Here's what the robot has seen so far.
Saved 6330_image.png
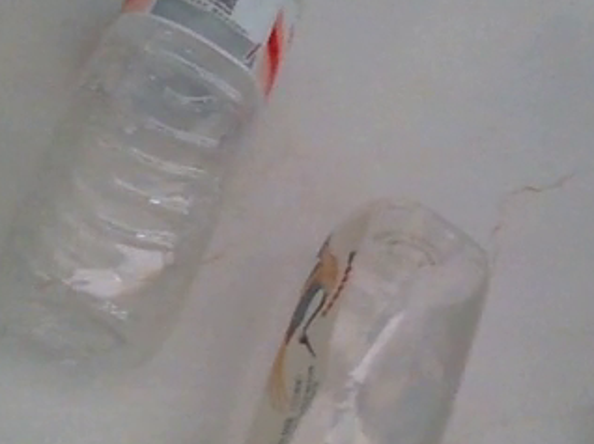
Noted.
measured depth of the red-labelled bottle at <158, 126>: 24.6 cm
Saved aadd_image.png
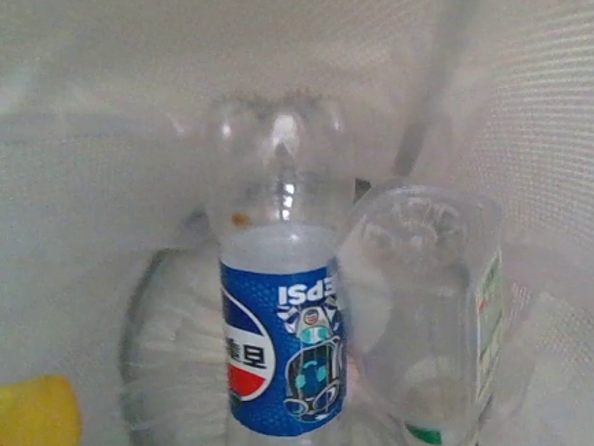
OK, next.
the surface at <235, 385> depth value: 24.0 cm
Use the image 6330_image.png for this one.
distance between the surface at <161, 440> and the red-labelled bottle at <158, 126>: 11.1 cm
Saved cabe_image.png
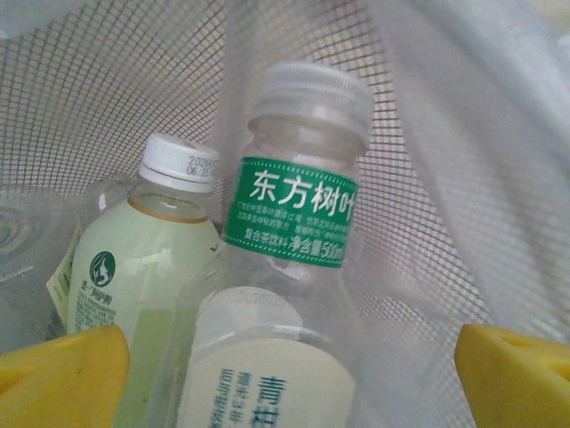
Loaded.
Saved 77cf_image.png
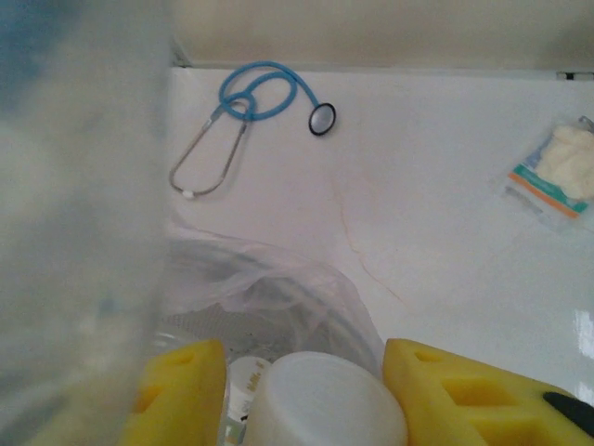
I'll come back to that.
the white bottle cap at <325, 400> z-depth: 7.6 cm
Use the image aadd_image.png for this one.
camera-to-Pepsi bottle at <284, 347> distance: 22.2 cm
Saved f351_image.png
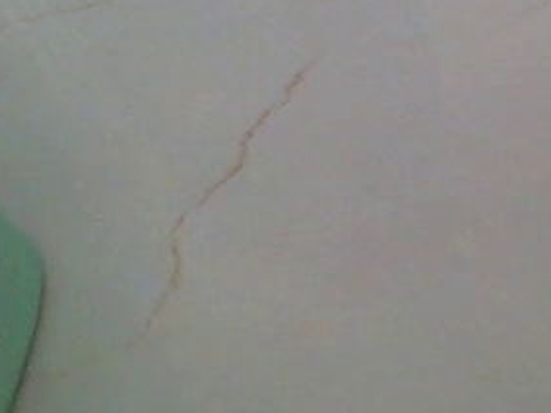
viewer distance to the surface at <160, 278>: 20.4 cm
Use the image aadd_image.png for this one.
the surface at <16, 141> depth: 17.2 cm
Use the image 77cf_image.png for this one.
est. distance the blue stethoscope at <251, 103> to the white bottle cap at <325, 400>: 53.0 cm
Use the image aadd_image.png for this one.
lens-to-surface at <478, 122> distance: 19.4 cm
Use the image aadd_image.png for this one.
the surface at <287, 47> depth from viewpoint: 18.3 cm
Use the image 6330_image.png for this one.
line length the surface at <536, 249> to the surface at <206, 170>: 20.7 cm
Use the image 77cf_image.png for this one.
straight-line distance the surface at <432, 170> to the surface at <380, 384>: 40.0 cm
